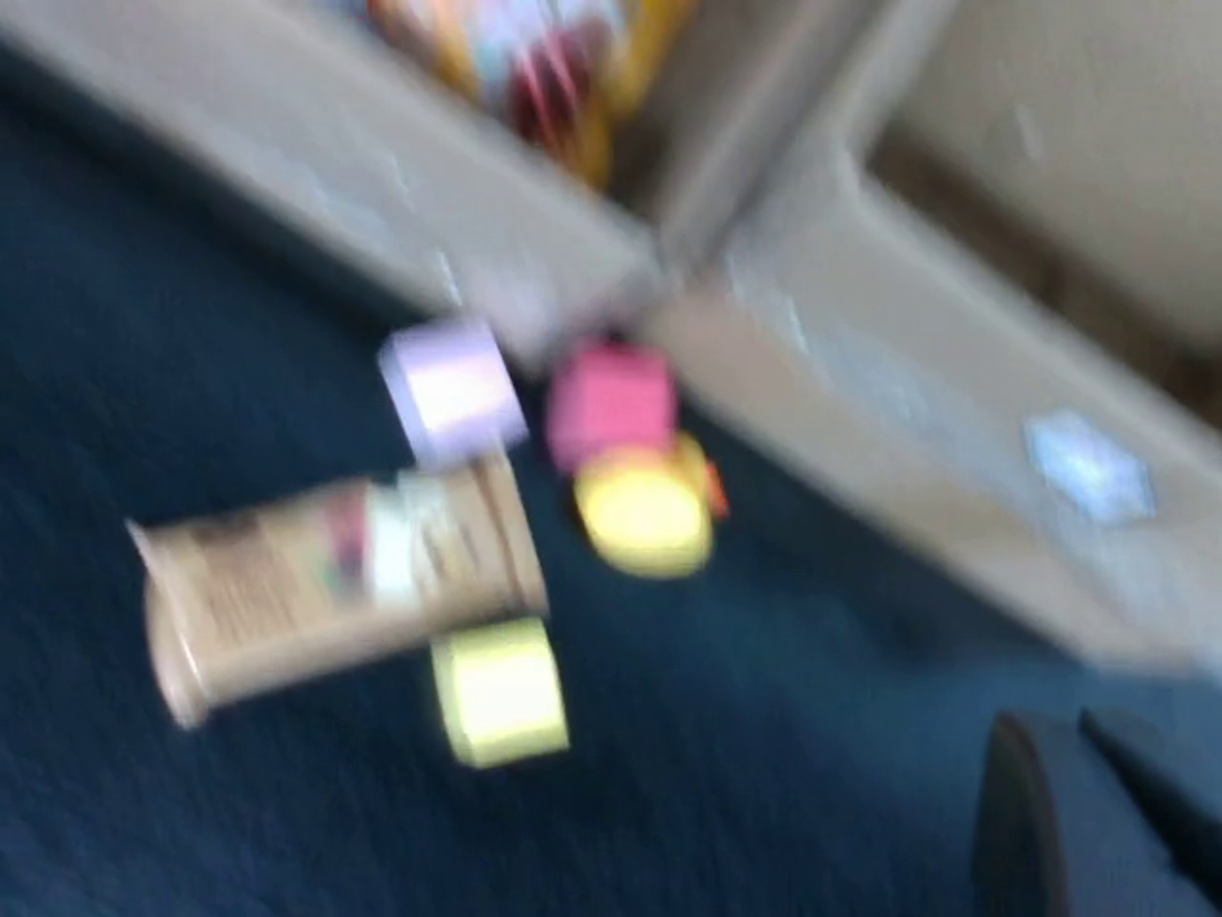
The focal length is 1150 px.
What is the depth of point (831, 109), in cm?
30.7
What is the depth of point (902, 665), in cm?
49.9
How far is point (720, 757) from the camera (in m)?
0.46
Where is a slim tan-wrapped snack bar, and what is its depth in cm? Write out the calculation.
Location: (312, 583)
Opposite edges: (149, 628), (533, 548)
Size in pixels = sqrt((533 - 149)^2 + (628 - 548)^2) = 392 px
True size: about 13.6 cm
Distance = focal length * true size / size in pixels = 1150 * 13.6 / 392 = 39.9 cm
